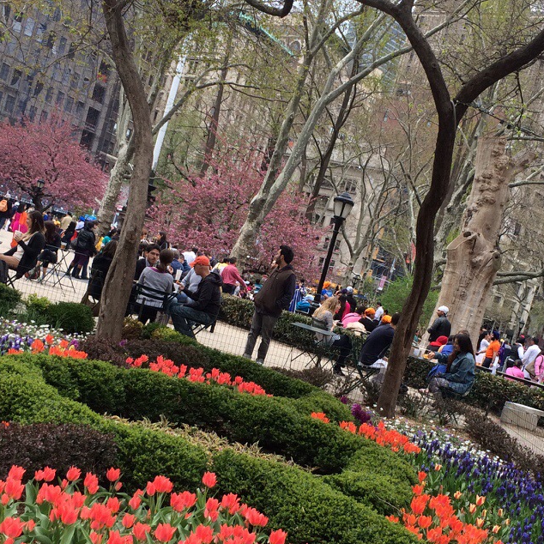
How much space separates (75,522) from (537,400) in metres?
17.5

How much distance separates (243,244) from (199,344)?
46.9ft

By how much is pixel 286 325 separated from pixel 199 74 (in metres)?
12.5

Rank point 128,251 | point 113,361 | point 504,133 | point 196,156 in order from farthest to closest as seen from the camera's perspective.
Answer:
1. point 196,156
2. point 504,133
3. point 128,251
4. point 113,361

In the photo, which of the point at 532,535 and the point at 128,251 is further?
the point at 128,251

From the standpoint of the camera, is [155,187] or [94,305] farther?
[155,187]

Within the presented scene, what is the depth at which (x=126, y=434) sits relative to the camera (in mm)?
6058

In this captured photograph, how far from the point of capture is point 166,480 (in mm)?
4941

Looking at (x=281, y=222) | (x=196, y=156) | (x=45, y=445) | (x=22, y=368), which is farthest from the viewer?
(x=196, y=156)

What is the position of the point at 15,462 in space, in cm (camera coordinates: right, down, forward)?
(-147, 109, 495)

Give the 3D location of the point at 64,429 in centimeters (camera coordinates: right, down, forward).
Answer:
(-131, 100, 546)

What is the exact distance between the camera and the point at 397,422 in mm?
10982

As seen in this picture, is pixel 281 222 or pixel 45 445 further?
pixel 281 222

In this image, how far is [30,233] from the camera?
635 inches

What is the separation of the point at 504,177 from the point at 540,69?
14.7 ft

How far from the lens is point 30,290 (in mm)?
18829

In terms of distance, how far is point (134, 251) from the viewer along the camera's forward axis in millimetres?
10202

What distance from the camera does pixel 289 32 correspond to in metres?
32.1

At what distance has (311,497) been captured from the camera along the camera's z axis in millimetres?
5764

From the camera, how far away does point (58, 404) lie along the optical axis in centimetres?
608

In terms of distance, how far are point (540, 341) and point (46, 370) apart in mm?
51777

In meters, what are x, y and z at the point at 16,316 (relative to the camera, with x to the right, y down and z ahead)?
(-3.31, 0.58, 11.34)

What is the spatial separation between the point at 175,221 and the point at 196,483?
91.0 feet
